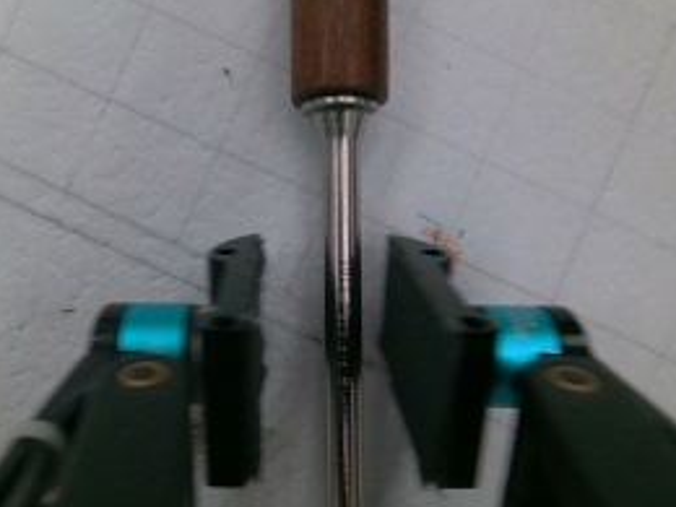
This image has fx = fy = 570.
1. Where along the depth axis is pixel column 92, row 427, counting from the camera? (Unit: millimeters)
55
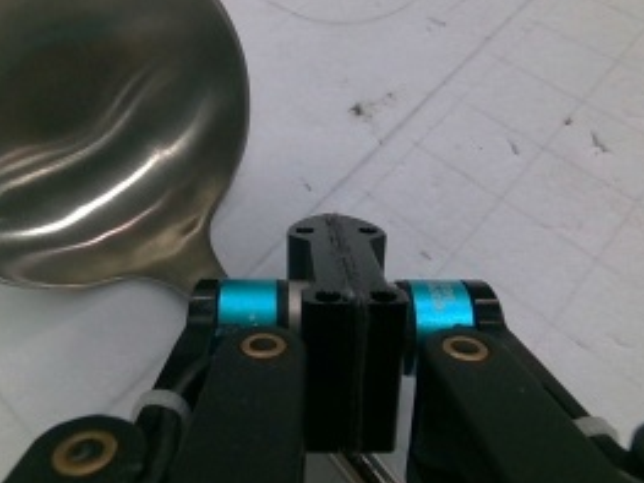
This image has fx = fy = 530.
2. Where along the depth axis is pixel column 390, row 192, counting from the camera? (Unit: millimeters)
128
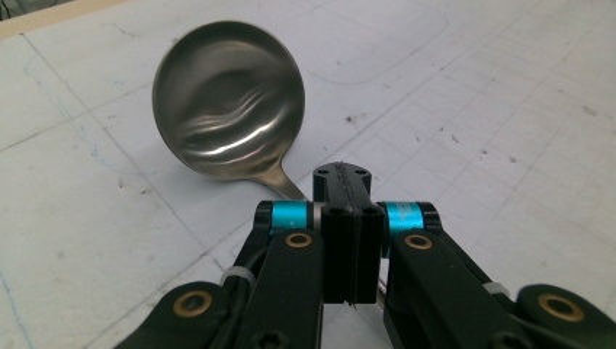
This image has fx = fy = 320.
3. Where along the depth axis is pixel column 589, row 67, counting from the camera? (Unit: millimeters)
220
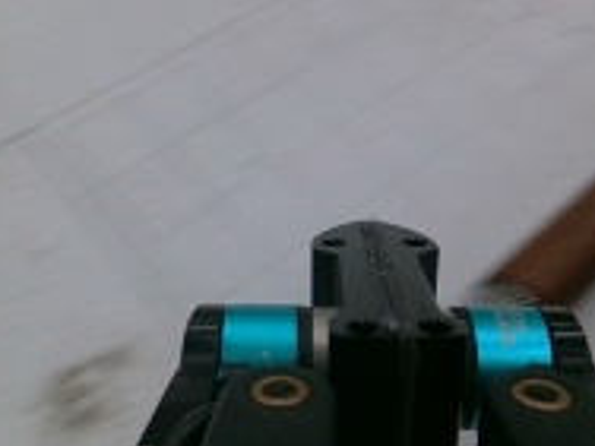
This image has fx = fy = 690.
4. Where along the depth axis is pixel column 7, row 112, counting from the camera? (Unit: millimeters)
196
